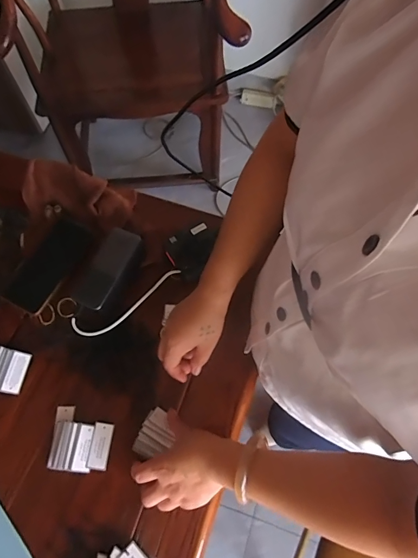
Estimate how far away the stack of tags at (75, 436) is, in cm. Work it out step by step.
Opposite edges: (73, 406), (61, 471)
Actual span parallel to the image plane: about 9.0 cm
Apparent span = sqrt((73 - 61)^2 + (471 - 406)^2) = 66 px
Focal length: about 380 px
Distance = focal length * actual span / apparent span = 380 * 9.0 / 66 = 51.8 cm
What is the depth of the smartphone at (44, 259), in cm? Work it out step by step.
Opposite edges: (81, 224), (16, 306)
Actual span parallel to the image plane: about 17.1 cm
Apparent span = sqrt((81 - 16)^2 + (306 - 224)^2) = 105 px
Distance = focal length * actual span / apparent span = 380 * 17.1 / 105 = 61.9 cm
